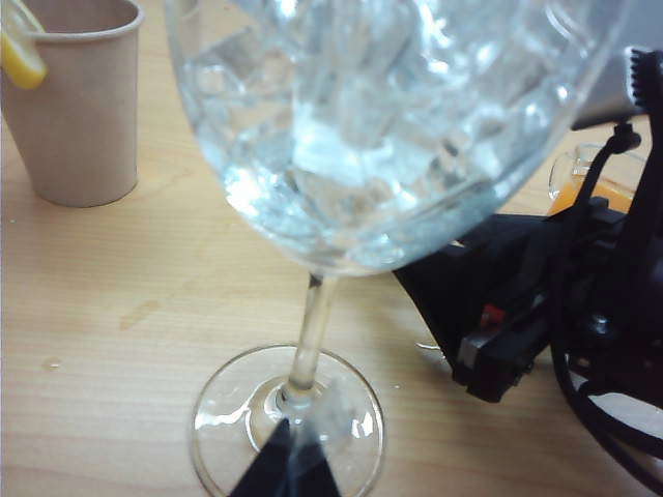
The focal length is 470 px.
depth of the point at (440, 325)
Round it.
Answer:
20 centimeters.
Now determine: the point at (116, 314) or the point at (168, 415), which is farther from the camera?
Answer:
The point at (116, 314).
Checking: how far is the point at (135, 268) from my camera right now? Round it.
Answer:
23 centimeters.
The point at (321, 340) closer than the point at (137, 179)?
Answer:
Yes.
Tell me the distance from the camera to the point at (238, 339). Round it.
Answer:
21 centimeters.
